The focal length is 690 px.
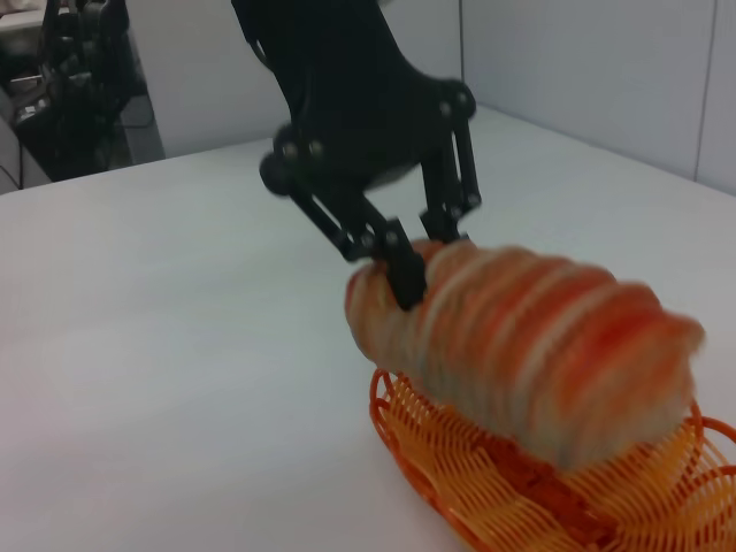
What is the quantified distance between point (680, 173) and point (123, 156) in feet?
3.619

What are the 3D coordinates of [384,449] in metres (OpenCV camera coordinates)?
(0.004, 0.086, 0.350)

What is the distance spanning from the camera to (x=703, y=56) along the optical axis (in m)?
0.580

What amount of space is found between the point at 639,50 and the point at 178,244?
1.485 ft

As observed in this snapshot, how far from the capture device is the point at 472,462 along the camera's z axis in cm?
32.3

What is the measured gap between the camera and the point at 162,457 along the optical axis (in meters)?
0.362

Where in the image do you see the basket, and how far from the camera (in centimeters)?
[552, 489], 30.2 centimeters

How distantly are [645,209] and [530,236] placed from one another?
10.4 centimetres

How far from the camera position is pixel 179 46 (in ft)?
2.717

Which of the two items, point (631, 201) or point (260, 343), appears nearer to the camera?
point (260, 343)

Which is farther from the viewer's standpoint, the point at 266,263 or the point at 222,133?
the point at 222,133

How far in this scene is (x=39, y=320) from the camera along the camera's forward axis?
1.680 ft

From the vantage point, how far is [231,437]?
0.370 m

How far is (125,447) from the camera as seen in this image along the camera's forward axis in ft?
1.219

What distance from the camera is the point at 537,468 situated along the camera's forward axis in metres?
0.311

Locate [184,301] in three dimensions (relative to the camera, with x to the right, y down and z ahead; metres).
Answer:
(-0.141, 0.018, 0.514)

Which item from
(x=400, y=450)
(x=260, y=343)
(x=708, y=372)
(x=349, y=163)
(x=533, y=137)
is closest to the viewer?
(x=349, y=163)

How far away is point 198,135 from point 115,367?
497mm

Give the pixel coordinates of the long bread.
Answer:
(535, 351)
